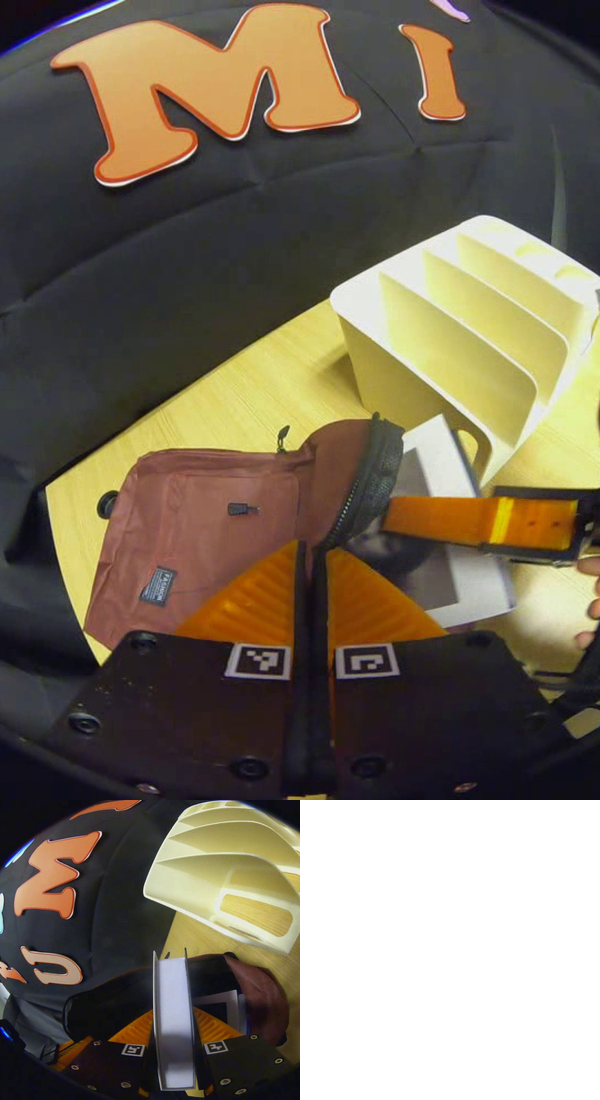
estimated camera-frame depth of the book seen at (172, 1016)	9.8 centimeters
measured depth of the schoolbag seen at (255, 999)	12.4 centimeters
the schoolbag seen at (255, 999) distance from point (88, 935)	50.3 centimeters
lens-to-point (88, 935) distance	44.5 centimeters
